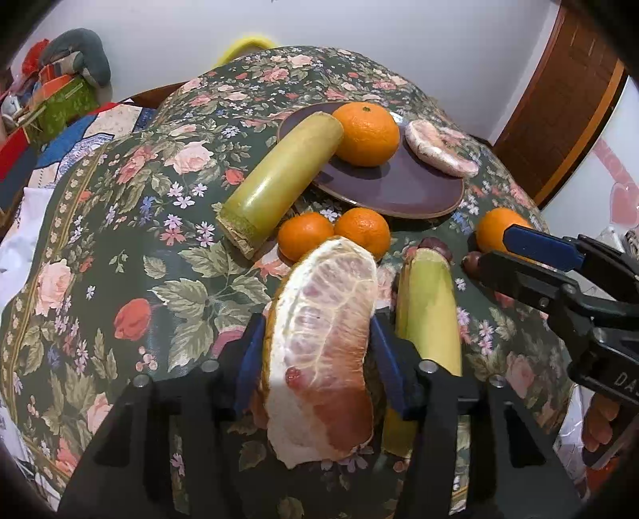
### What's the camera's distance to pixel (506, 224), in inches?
5.7 inches

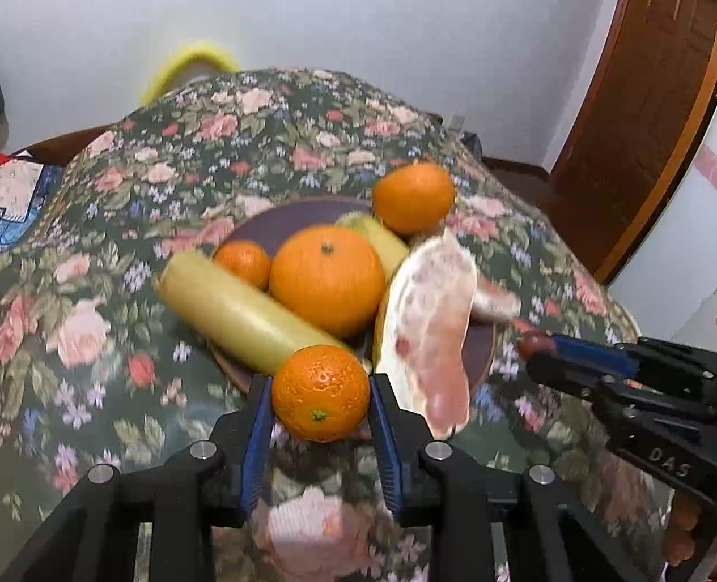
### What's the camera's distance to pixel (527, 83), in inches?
60.9 inches

